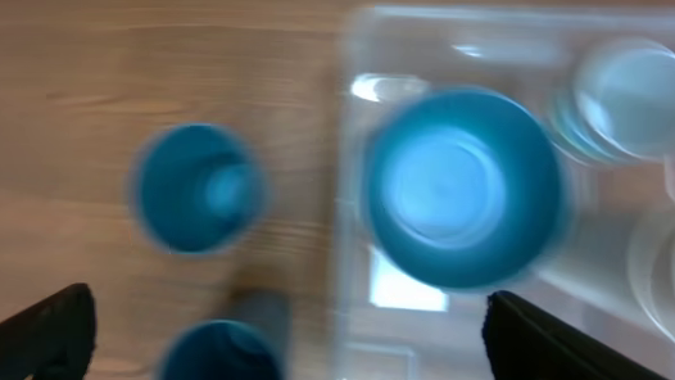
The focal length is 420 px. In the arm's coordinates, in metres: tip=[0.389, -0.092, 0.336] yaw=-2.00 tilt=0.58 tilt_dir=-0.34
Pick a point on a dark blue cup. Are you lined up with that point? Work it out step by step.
Dark blue cup: pixel (199, 193)
Spot straight below the gripper: (311, 232)
Error right in the picture: about -0.117 m
Error up in the picture: about 0.039 m
Picture right, in the arm's axes = (cos(yaw), sin(yaw)) = (cos(-2.00), sin(-2.00)) = (-0.416, -0.909)
Picture up, in the arm's axes = (-sin(yaw), cos(yaw)) = (0.909, -0.416)
Move = error right * picture right + error up * picture up = -0.117 * (-0.416, -0.909) + 0.039 * (0.909, -0.416) = (0.084, 0.090) m
Goal = tip + move = (0.389, -0.092) + (0.084, 0.090) = (0.473, -0.002) m
Length of the move = sqrt(0.084^2 + 0.090^2) = 0.123 m
Lined up (within 0.02 m)? 0.123 >= 0.02, so no
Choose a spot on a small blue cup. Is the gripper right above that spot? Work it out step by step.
Small blue cup: pixel (465, 199)
Spot straight below the gripper: (311, 232)
Error right in the picture: about 0.148 m
Error up in the picture: about 0.034 m
Picture right, in the arm's axes = (cos(yaw), sin(yaw)) = (cos(-2.00), sin(-2.00)) = (-0.416, -0.909)
Picture up, in the arm's axes = (-sin(yaw), cos(yaw)) = (0.909, -0.416)
Move = error right * picture right + error up * picture up = 0.148 * (-0.416, -0.909) + 0.034 * (0.909, -0.416) = (-0.031, -0.149) m
Goal = tip + move = (0.389, -0.092) + (-0.031, -0.149) = (0.358, -0.241) m
Length of the move = sqrt((-0.031)^2 + (-0.149)^2) = 0.152 m
Lined up (within 0.02 m)? 0.152 >= 0.02, so no
